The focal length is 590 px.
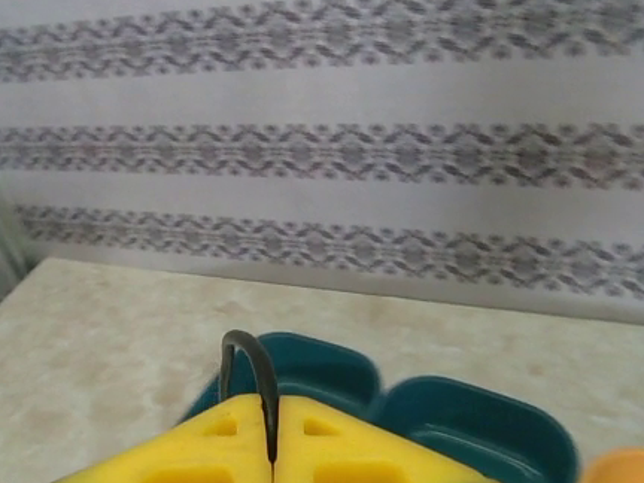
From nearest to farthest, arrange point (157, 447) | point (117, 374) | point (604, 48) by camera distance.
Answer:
point (157, 447)
point (604, 48)
point (117, 374)

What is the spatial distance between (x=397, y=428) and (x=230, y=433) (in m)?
0.517

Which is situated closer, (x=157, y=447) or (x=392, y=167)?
(x=157, y=447)

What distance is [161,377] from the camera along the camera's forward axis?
688 mm

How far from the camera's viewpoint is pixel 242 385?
2.025 feet

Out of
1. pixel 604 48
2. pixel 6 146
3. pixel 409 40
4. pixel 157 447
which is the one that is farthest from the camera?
pixel 6 146

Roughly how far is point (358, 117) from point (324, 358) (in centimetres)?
25.3

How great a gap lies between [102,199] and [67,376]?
246mm

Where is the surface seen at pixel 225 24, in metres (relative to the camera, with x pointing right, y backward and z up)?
(-0.099, -0.587, 0.224)

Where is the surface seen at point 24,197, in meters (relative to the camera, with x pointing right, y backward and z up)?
(-0.451, -0.847, 0.066)

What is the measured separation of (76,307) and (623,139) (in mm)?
698

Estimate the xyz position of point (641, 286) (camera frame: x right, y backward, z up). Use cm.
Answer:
(32.8, -64.0, -4.6)

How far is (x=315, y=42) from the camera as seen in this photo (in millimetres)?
574

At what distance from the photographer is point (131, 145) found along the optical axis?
0.722 m

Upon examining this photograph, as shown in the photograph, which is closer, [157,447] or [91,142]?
[157,447]

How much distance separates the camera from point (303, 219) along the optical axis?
2.358 feet

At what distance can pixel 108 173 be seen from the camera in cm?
76.6

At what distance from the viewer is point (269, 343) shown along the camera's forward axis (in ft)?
2.064

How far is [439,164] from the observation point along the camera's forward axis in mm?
621

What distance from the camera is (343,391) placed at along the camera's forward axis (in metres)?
0.624

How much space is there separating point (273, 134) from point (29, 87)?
1.101ft

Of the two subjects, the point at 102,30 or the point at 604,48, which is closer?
the point at 604,48

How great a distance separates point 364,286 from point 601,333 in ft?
0.870
